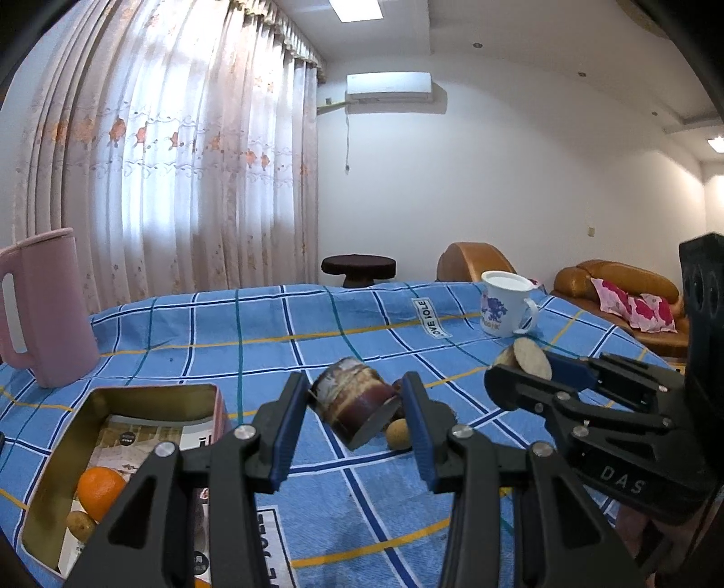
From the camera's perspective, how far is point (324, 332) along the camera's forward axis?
42.1 cm

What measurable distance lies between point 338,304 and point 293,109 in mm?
2194

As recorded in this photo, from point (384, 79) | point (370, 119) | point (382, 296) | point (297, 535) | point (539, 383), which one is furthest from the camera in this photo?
point (370, 119)

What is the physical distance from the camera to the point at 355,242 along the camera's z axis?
2601mm

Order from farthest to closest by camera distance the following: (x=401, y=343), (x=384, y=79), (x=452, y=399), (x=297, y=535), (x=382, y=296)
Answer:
1. (x=384, y=79)
2. (x=382, y=296)
3. (x=401, y=343)
4. (x=452, y=399)
5. (x=297, y=535)

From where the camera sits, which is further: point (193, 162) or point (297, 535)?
point (193, 162)

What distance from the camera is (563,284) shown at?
1.993 meters

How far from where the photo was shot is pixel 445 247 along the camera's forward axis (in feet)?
8.035

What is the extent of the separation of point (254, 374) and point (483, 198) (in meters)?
2.566

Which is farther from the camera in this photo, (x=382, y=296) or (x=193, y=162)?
(x=193, y=162)

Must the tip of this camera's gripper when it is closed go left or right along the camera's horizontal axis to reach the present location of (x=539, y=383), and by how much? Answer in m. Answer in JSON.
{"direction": "right", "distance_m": 0.091}

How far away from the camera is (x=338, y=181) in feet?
8.015

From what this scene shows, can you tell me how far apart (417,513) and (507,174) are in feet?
9.062

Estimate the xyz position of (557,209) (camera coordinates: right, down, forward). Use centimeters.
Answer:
(198.6, -98.1, 203.6)

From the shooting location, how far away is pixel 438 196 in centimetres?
231.5

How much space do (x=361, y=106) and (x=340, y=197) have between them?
987 mm

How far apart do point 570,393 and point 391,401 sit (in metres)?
0.087

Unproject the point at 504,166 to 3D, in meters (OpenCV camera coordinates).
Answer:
(1.406, -1.342, 2.059)

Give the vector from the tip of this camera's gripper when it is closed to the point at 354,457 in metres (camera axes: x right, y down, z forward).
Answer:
(0.001, 0.086, 0.073)

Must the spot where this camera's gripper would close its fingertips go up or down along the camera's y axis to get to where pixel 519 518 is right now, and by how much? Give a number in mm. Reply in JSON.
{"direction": "down", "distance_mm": 25}

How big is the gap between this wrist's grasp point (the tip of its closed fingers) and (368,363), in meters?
0.225

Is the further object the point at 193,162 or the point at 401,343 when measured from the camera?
the point at 193,162

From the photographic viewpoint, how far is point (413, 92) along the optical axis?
188.9 centimetres

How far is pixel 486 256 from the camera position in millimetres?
1394

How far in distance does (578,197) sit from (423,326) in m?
2.850

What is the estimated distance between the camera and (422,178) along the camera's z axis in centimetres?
229.2

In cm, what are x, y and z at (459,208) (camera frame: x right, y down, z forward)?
(97.6, -93.0, 230.3)
